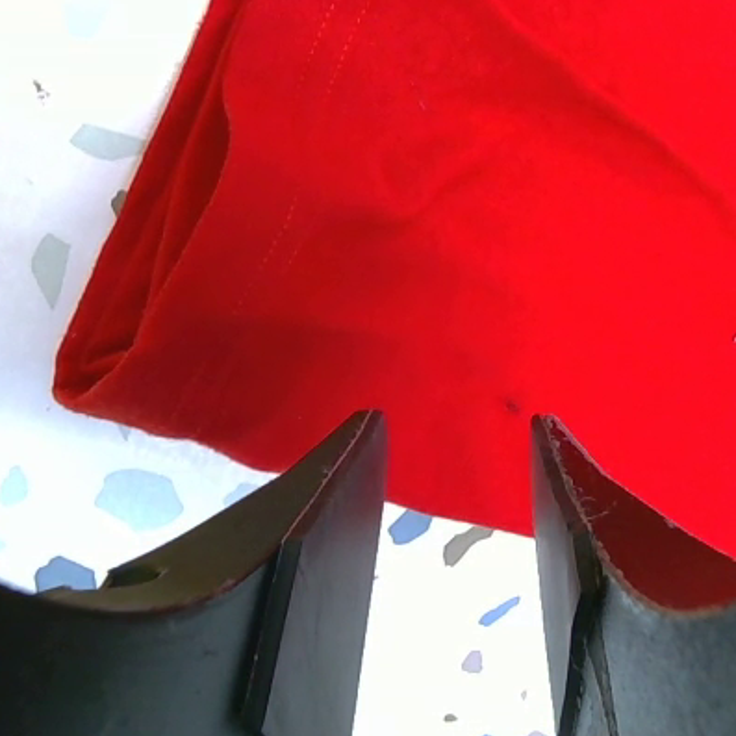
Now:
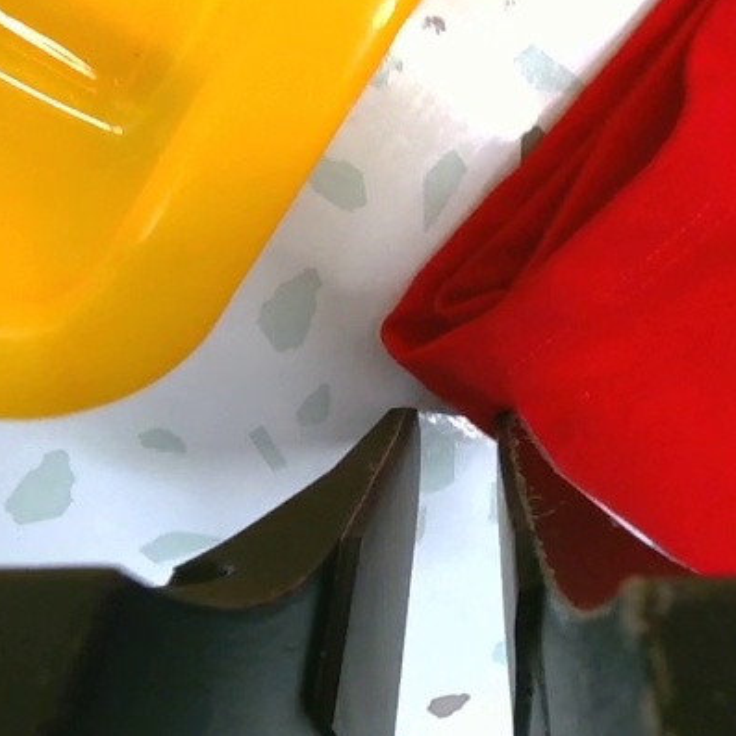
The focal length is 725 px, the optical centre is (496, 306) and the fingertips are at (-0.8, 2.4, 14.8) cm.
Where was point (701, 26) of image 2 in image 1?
[226, 67]
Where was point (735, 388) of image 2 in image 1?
[418, 351]
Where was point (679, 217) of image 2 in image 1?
[272, 226]
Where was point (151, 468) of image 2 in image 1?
out of view
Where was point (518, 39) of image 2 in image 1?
[67, 123]
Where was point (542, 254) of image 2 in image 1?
[154, 293]
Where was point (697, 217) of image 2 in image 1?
[289, 221]
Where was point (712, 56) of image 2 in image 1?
[244, 88]
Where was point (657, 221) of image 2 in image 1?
[251, 235]
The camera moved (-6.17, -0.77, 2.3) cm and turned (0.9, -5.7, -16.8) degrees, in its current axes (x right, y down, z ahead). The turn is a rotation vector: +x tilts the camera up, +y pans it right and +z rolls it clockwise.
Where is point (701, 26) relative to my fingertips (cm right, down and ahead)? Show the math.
In image 1: (226, 67)
Lens distortion: small
Corrected for the turn = (226, 67) rotated by (-0.9, 5.7, 16.8) degrees = (381, 30)
Disparity in x = 381 - 701 = -320 px
Pixels from centre = 381 - 496 = -115 px
Depth = (focal length * move right - pixels from centre * move ahead) / disparity = (725 * (-6.17) - (-115) * 2.3) / (-320) = (-4473.25 - (-264.5)) / (-320) = -4208.75 / (-320) = 13.2 cm
Right of the camera = (x - centre x) * depth / focal length = (701 - 496) * 13.2 / 725 = 3.7 cm
Down from the camera = (y - centre y) * depth / focal length = (26 - 306) * 13.2 / 725 = -5.1 cm
From the fingertips = (right, down, depth) - fingertips = (3.7, -5.1, 13.2) - (-0.8, 2.4, 14.8) = (4.5, -7.5, -1.6) cm
If I closed now, would that point be between the fingertips? no
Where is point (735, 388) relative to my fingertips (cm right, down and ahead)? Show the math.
In image 1: (418, 351)
Lens distortion: small
Corrected for the turn = (418, 351) rotated by (-0.9, 5.7, 16.8) degrees = (478, 348)
Disparity in x = 478 - 735 = -257 px
Pixels from centre = 478 - 496 = -18 px
Depth = (focal length * move right - pixels from centre * move ahead) / disparity = (725 * (-6.17) - (-18) * 2.3) / (-257) = (-4473.25 - (-41.4)) / (-257) = -4431.85 / (-257) = 17.2 cm
Right of the camera = (x - centre x) * depth / focal length = (735 - 496) * 17.2 / 725 = 5.7 cm
Down from the camera = (y - centre y) * depth / focal length = (388 - 306) * 17.2 / 725 = 1.9 cm
From the fingertips = (right, down, depth) - fingertips = (5.7, 1.9, 17.2) - (-0.8, 2.4, 14.8) = (6.5, -0.5, 2.4) cm
If I closed now, would that point be between the fingertips? no
